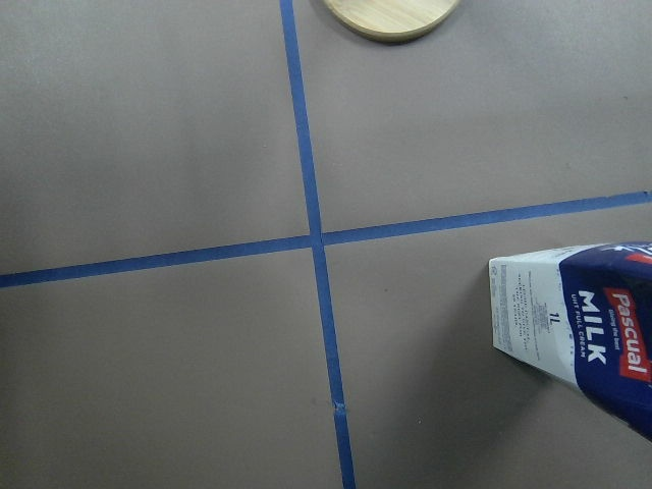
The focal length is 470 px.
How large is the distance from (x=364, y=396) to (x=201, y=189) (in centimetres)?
20.8

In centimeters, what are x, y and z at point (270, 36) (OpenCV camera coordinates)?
(-4.4, -16.6, 37.2)

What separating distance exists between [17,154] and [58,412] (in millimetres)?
205

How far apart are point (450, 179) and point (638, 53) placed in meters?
0.18

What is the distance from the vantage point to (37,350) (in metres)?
0.37

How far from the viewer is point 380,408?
1.232 ft

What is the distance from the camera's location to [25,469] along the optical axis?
37.3 cm

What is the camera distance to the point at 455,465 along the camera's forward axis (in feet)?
1.24

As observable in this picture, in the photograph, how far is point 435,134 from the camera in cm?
37.4

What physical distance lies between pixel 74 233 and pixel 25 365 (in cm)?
11.1

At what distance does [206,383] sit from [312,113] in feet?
0.75

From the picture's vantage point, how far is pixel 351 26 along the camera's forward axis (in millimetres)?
367

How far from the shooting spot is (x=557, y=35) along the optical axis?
374mm

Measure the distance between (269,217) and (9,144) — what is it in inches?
8.34

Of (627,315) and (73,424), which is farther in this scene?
(73,424)

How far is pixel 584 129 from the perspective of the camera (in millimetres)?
375

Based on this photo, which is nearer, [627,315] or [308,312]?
[627,315]

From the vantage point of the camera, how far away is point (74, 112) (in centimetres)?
37.1

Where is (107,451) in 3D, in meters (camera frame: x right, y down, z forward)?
(-0.173, 0.162, 0.373)

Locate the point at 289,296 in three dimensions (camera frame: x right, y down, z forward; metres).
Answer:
(-0.029, 0.039, 0.374)
